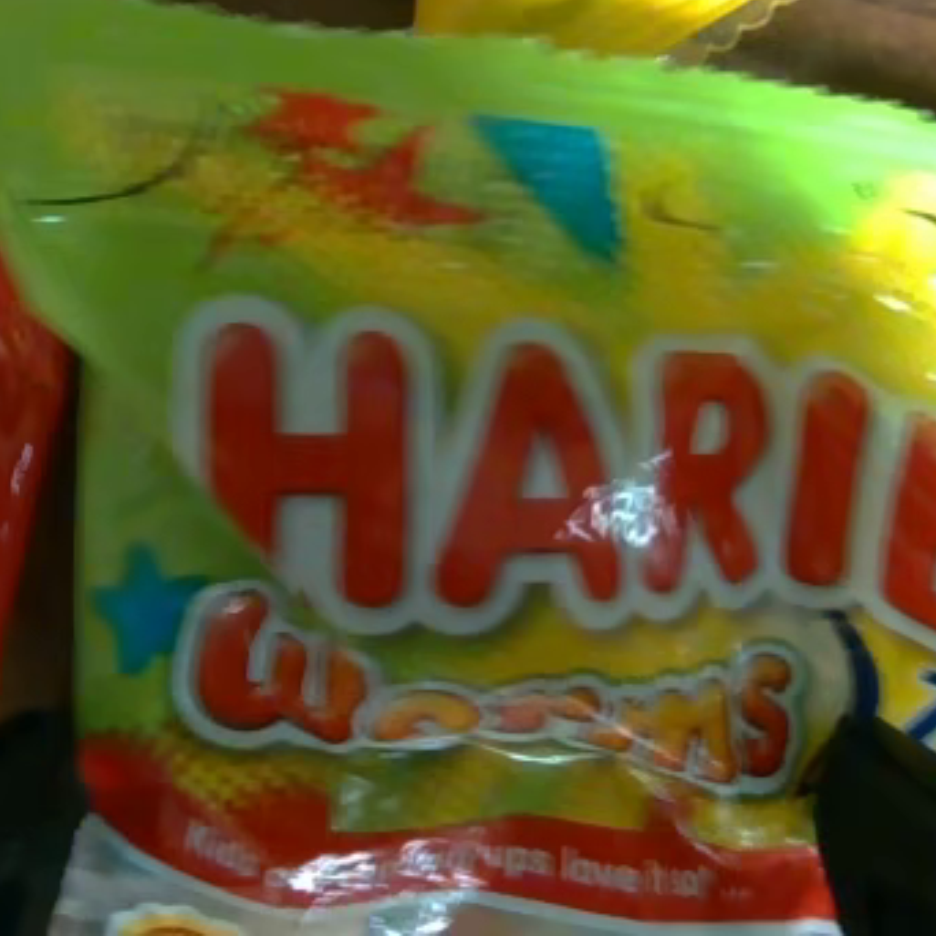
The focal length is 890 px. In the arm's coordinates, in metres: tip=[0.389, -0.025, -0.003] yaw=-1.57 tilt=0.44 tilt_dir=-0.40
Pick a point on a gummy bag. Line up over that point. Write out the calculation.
Gummy bag: pixel (688, 414)
Spot straight below the gripper: (432, 759)
Error right in the image ≈ 0.021 m
Error up in the image ≈ 0.038 m
Image right, in the arm's axes = (cos(yaw), sin(yaw)) = (cos(-1.57), sin(-1.57)) = (0.001, -1.000)
Image up, in the arm's axes = (-sin(yaw), cos(yaw)) = (1.000, 0.001)
Move = error right × image right + error up × image up = 0.021 × (0.001, -1.000) + 0.038 × (1.000, 0.001) = (0.038, -0.021) m
Target = tip + move = (0.389, -0.025) + (0.038, -0.021) = (0.427, -0.046) m
Length of the move = √(0.038² + (-0.021)²) = 0.043 m
Lined up already (within 0.02 m)? 0.043 ≥ 0.02, so no
